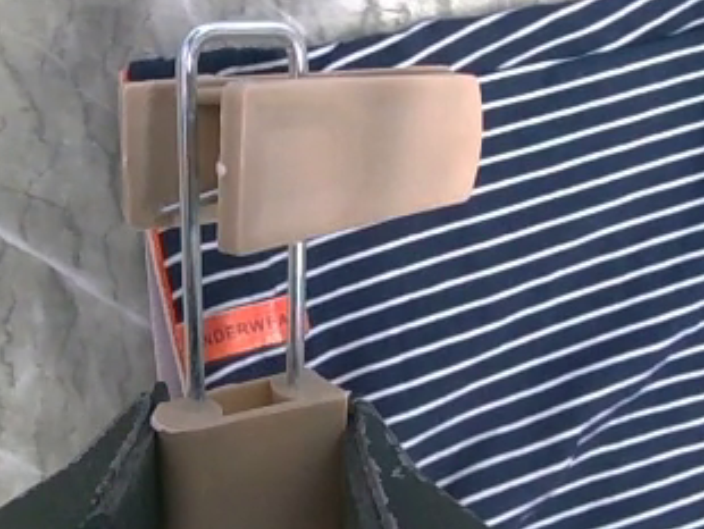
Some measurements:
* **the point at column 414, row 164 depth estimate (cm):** 12.9
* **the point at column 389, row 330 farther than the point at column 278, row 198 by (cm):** 9.8
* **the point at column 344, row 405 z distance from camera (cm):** 12.9
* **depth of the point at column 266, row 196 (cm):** 10.8
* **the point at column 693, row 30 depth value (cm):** 23.5
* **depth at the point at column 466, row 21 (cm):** 21.5
